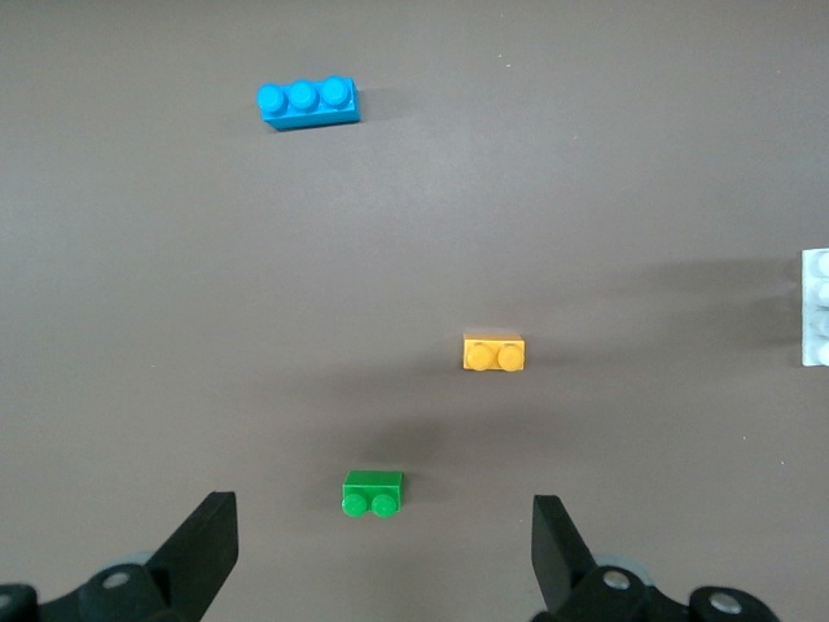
> What lateral and vertical jog brings the TCP onto the line toward the blue brick seen at x=301, y=104 (mm)? Format: JSON Count right and down as positive.
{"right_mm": -103, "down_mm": -238}
> Robot, how far are your fingertips from the yellow block (mm)? Format: JSON
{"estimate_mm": 357}
> fingers to the green brick seen at x=376, y=491 how far
(in mm) Format: JSON
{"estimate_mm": 402}
